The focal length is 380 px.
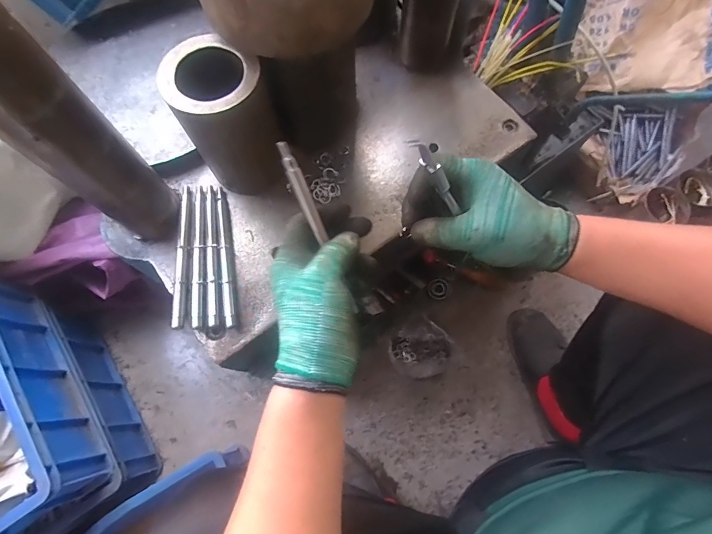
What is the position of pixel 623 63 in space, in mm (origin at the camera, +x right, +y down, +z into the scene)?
(570, -433, 798)

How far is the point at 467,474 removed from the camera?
73.6 centimetres

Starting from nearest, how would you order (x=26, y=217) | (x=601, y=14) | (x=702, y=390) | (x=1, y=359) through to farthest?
(x=702, y=390)
(x=1, y=359)
(x=26, y=217)
(x=601, y=14)

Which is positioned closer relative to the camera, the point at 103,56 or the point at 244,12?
the point at 244,12

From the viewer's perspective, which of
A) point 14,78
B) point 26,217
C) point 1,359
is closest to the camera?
point 14,78

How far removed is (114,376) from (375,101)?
748mm

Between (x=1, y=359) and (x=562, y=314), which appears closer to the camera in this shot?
(x=1, y=359)

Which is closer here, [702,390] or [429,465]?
[702,390]

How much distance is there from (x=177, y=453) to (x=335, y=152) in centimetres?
66.5

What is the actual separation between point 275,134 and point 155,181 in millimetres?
132

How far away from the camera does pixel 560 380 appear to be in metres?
0.65

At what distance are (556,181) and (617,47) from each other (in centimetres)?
29.6

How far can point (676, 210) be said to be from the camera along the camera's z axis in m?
0.80

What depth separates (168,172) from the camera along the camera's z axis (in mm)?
445

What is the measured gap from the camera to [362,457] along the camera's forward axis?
740 millimetres

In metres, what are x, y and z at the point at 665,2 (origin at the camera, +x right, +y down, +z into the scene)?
(0.653, -0.557, 0.788)

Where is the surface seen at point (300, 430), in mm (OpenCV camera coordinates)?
(-40, 118, 276)

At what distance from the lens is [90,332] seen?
0.83 meters

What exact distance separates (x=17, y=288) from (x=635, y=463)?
943 mm

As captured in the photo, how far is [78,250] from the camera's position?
686 millimetres

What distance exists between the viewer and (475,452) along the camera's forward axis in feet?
2.46

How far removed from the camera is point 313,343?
0.28 metres

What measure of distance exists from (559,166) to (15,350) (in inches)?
44.78
